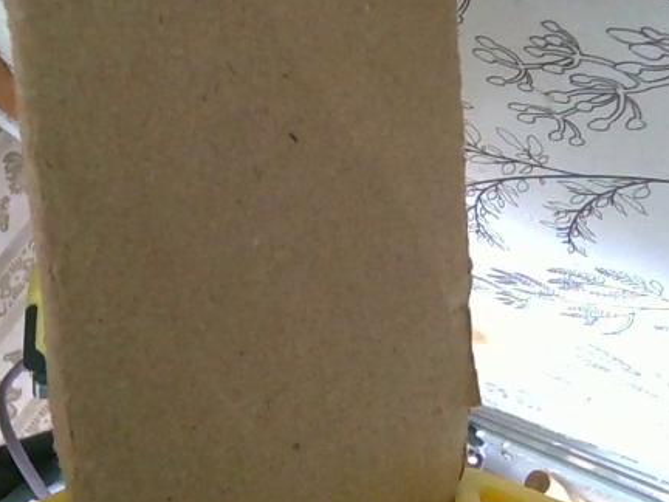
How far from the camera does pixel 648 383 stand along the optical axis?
211mm

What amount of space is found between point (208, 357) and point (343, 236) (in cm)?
2.1

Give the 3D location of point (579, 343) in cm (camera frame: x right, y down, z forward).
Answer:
(8.5, 3.2, 21.7)

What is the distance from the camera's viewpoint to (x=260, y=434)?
6.7 cm

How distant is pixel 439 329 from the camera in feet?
0.255

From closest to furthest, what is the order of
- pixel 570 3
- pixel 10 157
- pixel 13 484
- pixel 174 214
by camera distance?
pixel 174 214, pixel 570 3, pixel 13 484, pixel 10 157

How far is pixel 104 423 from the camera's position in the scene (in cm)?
5.9

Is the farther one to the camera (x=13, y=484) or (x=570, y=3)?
(x=13, y=484)

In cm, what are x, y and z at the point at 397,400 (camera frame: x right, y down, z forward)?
(0.8, 1.9, 7.5)

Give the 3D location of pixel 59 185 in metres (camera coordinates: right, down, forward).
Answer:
(-0.026, -0.006, 0.056)

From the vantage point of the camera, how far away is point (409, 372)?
7.6cm

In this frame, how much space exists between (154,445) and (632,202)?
0.110 meters

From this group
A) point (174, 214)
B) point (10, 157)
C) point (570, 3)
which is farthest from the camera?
point (10, 157)

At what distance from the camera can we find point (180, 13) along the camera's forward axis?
0.199 ft

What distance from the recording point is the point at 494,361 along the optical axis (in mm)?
305

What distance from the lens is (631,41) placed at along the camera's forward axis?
0.314 ft

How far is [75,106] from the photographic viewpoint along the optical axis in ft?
0.185

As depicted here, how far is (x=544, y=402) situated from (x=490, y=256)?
153 millimetres

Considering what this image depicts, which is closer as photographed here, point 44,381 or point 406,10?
point 406,10

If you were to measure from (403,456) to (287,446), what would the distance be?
0.64 inches

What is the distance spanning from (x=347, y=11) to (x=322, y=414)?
0.152 ft

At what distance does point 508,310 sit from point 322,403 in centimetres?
17.3
